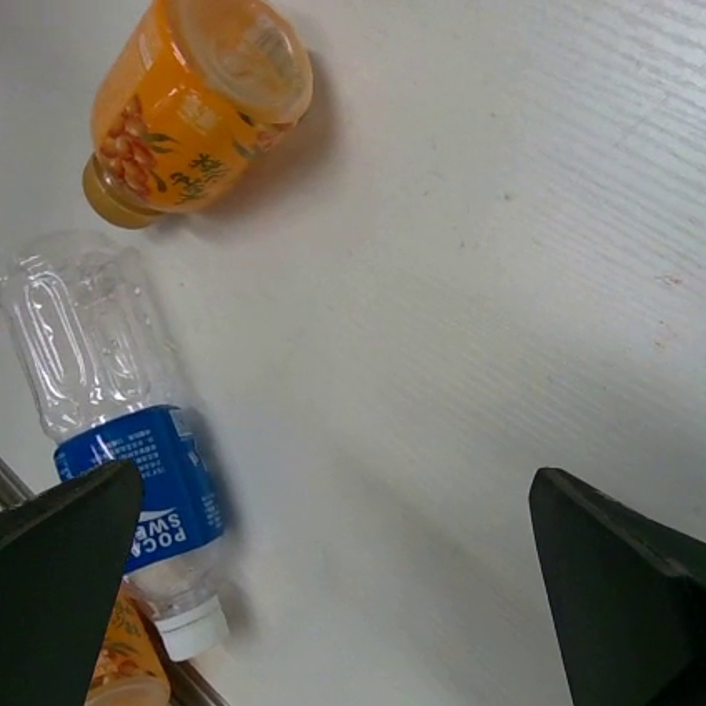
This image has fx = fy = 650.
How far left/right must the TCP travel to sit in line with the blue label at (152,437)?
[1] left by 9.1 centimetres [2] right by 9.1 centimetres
1
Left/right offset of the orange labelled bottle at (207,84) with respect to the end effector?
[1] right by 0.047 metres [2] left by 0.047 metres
2
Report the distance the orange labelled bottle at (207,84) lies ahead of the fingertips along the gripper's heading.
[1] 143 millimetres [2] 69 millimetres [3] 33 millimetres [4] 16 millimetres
1
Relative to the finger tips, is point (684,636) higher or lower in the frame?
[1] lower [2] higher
1
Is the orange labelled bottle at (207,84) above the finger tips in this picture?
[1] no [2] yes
2
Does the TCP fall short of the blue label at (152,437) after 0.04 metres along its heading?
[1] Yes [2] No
1
